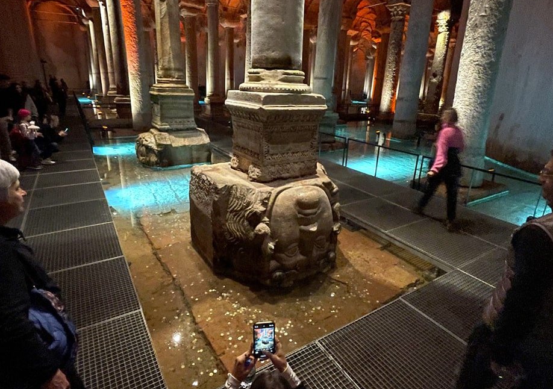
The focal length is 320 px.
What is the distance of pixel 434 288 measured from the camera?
2.85 m

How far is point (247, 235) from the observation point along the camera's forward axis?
9.63 feet

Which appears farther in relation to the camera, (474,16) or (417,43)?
(417,43)

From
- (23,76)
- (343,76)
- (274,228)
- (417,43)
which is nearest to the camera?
(274,228)

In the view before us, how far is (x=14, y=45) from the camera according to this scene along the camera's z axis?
11.7 m

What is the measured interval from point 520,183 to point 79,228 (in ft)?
26.5

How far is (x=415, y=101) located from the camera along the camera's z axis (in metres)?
9.69

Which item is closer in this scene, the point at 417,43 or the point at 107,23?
the point at 417,43

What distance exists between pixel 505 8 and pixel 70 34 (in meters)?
31.0

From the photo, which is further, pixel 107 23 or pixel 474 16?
pixel 107 23

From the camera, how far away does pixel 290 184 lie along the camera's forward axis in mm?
3062

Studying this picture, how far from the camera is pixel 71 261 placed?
305cm

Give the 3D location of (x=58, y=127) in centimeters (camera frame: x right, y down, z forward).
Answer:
(-611, -189, 900)

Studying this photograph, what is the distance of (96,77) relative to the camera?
65.0 ft

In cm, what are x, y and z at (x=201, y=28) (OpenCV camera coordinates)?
(-530, -1187, 2218)

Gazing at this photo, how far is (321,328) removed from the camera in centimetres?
262

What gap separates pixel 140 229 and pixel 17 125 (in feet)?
10.5

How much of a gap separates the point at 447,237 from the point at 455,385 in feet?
8.60

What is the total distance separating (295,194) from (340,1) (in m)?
7.86

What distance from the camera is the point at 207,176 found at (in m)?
3.29

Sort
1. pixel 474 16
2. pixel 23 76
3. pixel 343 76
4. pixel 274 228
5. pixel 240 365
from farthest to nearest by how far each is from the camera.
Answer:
pixel 343 76 → pixel 23 76 → pixel 474 16 → pixel 274 228 → pixel 240 365

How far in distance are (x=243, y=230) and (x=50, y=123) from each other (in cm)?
697

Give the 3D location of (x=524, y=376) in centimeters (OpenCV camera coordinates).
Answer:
(103, 75, 133)
